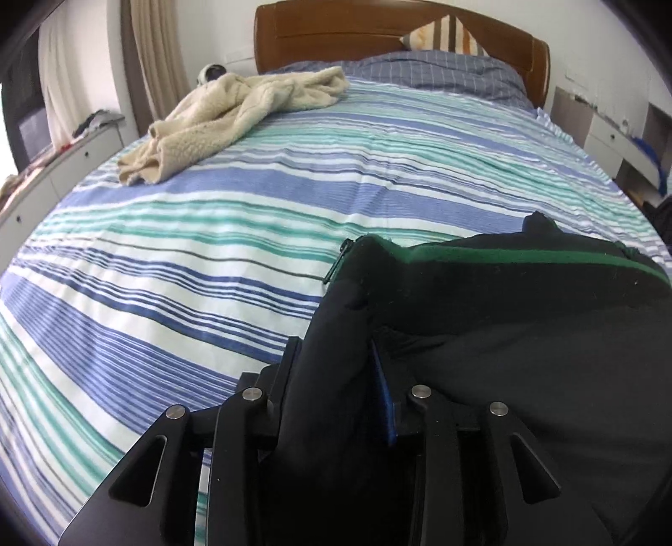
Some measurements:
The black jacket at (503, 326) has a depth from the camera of 0.124 metres.
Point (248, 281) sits 0.165 metres from the camera.
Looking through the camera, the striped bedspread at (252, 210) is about 0.215 metres away.
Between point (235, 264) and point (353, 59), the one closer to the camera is point (235, 264).
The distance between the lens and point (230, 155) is 0.309 metres.
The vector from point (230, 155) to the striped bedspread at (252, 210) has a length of 0.162 metres.
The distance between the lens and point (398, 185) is 0.248 metres.
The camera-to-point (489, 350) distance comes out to 0.117 metres.
